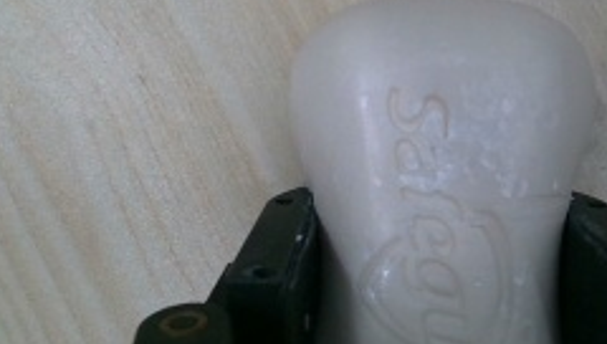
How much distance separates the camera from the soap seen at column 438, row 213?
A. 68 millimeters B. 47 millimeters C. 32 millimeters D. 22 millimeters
A
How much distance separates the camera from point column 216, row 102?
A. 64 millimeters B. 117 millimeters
B
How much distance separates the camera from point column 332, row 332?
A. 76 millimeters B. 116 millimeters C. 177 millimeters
A
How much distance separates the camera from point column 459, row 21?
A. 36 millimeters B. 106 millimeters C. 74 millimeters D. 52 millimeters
C
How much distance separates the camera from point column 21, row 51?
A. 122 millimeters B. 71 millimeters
A
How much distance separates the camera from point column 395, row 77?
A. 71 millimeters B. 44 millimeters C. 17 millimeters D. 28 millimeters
A
